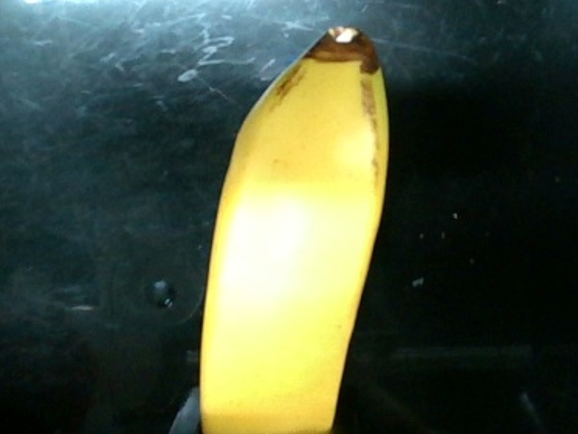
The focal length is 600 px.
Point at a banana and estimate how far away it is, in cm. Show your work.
Position in the image: (302, 189)
Edges: (209, 281), (357, 306)
Apparent size = sqrt((357 - 209)**2 + (306 - 281)**2) = 150 px
Actual size ~ 3.2 cm
Distance = focal length * actual size / apparent size = 600 * 3.2 / 150 = 12.8 cm
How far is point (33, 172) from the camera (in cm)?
17.9
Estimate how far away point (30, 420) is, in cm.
20.2
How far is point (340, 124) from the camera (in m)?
0.12
